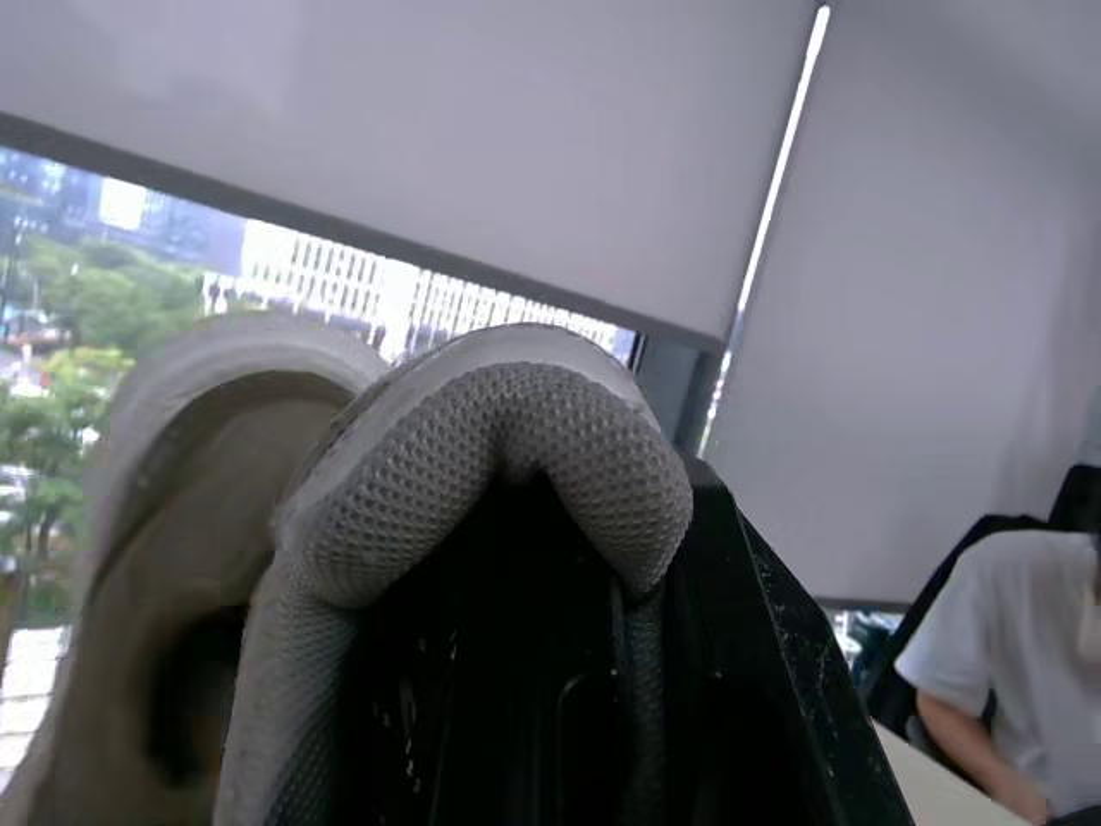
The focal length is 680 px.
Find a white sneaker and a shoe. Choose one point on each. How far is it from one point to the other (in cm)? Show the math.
White sneaker: at (518, 405), depth ≈ 6.0 cm
Shoe: at (484, 523), depth ≈ 6.7 cm
Difference in the image plane ≈ 1.2 cm
Depth difference = 6.7 - 6.0 = 0.7 cm
Straight-line distance = sqrt(difference in the image plane^2 + depth difference^2) = sqrt(1.2^2 + 0.7^2) = 1.4 cm
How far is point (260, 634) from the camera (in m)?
0.066
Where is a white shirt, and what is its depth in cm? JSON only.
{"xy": [1000, 628], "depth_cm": 95.7}
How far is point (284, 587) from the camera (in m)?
0.065
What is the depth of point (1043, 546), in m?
0.948
